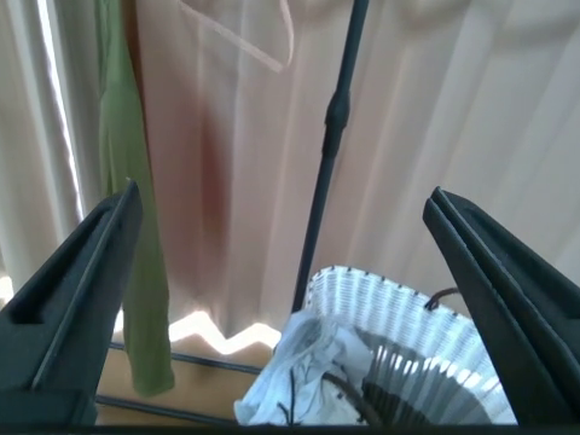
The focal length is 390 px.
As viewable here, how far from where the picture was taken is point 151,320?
2.273 ft

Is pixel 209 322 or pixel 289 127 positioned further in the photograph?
pixel 209 322

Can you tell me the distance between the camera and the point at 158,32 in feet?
2.334

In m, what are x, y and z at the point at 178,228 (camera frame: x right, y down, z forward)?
(-0.287, 0.030, 0.990)

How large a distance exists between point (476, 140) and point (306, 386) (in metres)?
0.643

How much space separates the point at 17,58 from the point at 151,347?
60.3 centimetres

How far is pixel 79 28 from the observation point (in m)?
0.706

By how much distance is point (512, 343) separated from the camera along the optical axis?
128 millimetres

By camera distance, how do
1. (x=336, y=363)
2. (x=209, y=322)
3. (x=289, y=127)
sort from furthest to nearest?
(x=209, y=322)
(x=289, y=127)
(x=336, y=363)

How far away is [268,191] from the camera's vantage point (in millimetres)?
933

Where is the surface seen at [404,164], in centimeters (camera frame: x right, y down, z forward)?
(25.5, -11.8, 91.1)

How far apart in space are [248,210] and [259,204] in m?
0.033

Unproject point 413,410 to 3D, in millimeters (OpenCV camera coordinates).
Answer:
(284, 446, 928)

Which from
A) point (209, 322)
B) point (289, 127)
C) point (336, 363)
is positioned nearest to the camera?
point (336, 363)

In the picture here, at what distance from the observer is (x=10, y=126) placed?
30.78 inches

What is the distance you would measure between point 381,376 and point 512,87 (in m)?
0.695

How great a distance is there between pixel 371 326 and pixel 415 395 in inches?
7.17

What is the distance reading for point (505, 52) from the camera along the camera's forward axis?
0.787 meters

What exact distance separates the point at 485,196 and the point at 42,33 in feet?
3.307

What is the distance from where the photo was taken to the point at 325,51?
744 millimetres

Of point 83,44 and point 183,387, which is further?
point 183,387

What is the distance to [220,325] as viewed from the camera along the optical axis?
1.186 metres

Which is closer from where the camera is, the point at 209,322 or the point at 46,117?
the point at 46,117
